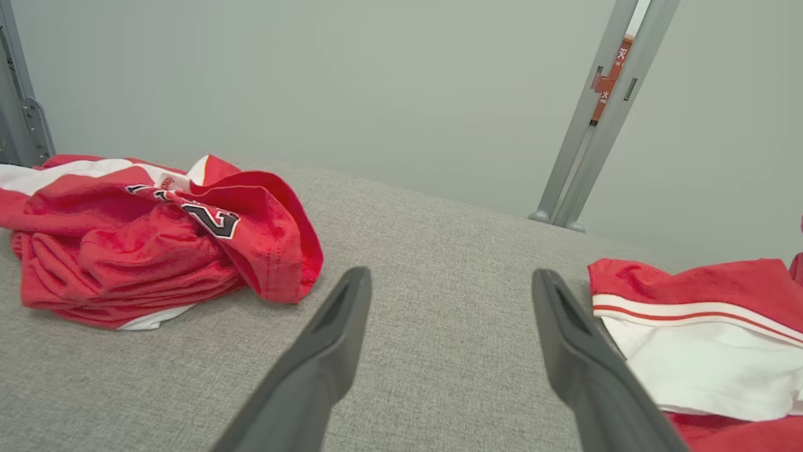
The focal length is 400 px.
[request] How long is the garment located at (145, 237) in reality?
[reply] I'd guess 18.1cm.
